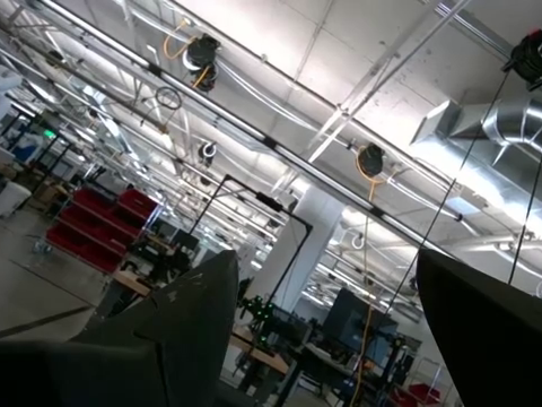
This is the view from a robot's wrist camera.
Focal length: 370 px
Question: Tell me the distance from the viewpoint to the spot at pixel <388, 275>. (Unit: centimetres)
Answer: 416.0

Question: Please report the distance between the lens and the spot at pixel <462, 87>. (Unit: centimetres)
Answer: 194.2

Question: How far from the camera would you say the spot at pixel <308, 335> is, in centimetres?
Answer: 262.5

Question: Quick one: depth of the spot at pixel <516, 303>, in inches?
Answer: 2.7

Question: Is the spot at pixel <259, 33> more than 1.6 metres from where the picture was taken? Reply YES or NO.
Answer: YES

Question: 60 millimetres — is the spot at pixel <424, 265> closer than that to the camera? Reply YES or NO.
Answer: NO

